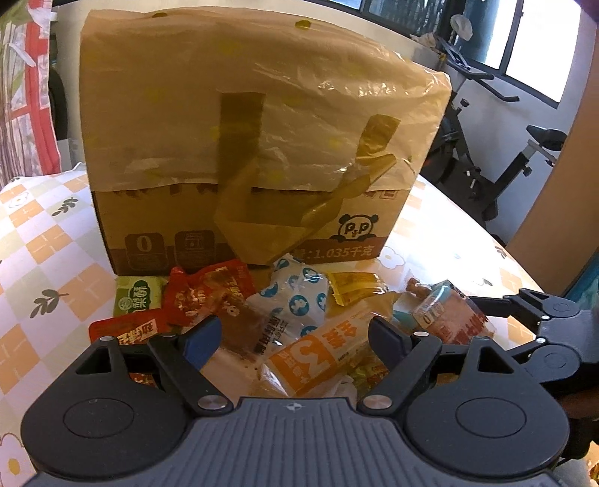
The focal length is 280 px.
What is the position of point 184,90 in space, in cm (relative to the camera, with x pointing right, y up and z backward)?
(-6.9, 10.2, -14.4)

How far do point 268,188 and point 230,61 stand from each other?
0.099 metres

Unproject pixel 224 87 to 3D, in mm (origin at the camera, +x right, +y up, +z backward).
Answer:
(-44, 105, -151)

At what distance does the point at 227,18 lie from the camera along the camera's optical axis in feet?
0.388

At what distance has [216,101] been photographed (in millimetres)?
156

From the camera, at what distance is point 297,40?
0.139m

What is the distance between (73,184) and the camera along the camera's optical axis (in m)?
0.330

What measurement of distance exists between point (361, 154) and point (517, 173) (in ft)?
4.296

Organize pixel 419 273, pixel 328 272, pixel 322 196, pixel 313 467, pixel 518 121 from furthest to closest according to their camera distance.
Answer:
pixel 518 121, pixel 419 273, pixel 328 272, pixel 322 196, pixel 313 467

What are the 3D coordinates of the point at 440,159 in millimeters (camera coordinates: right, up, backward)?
(844, 547, -1402)

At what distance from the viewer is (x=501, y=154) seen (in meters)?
1.220

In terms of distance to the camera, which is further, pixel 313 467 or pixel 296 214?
pixel 296 214

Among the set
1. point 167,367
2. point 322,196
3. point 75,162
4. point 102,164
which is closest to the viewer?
point 167,367

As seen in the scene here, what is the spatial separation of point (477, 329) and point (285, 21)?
280 mm

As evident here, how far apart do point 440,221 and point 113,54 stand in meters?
0.497

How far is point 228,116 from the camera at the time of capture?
0.166 m

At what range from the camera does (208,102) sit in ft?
0.509

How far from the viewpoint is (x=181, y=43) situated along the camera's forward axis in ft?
0.397

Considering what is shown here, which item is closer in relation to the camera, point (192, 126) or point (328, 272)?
point (192, 126)

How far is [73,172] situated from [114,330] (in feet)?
1.204

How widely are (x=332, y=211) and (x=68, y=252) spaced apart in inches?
11.10

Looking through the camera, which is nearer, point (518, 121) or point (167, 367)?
point (167, 367)

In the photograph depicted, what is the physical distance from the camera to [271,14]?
0.125 m
